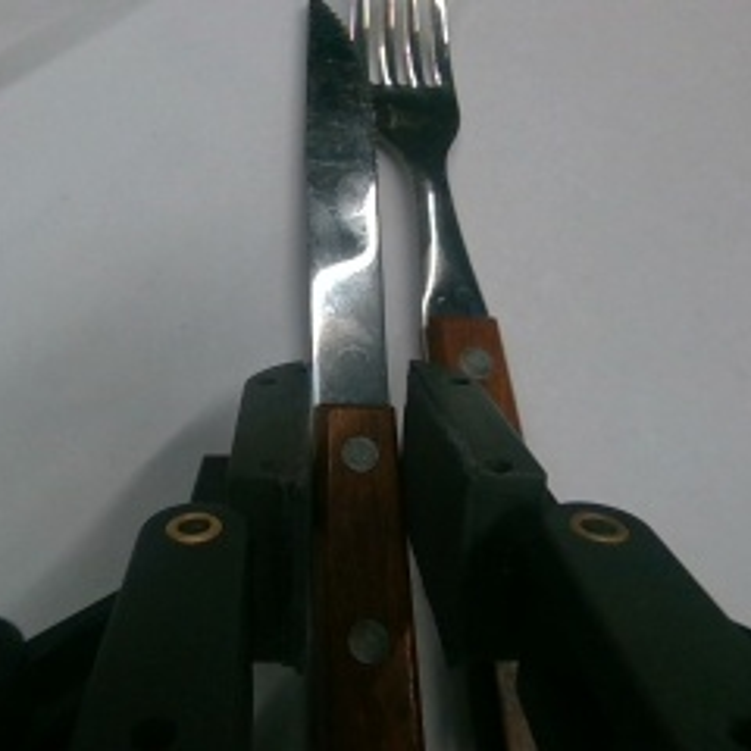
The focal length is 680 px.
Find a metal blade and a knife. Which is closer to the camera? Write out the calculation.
Metal blade: pixel (336, 151), depth ~ 14.0 cm
Knife: pixel (364, 711), depth ~ 7.7 cm
Depths: 7.7 < 14.0
Closer: knife
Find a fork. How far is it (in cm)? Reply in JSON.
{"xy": [467, 339], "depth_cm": 10.5}
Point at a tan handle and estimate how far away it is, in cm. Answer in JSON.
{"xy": [364, 664], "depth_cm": 8.0}
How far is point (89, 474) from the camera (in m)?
0.11
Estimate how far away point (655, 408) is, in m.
0.13
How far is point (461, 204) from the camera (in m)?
0.14
